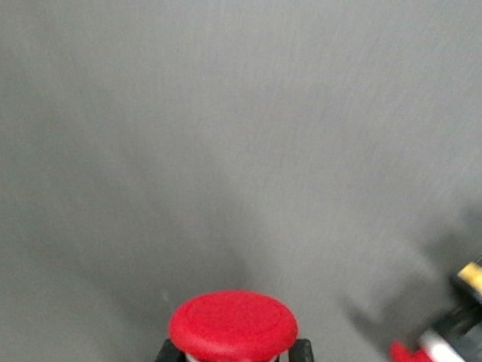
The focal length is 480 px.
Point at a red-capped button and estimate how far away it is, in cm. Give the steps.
Pixel: (233, 330)
Endpoints: (169, 329), (296, 329)
Span in the image = 296 − 169 = 127 px
Actual span ≈ 3.7 cm
Distance = focal length × actual span ÷ span in the image = 480 × 3.7 ÷ 127 = 14.0 cm
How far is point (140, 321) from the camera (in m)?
0.190
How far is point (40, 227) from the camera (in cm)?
18.6
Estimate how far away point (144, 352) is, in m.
0.191
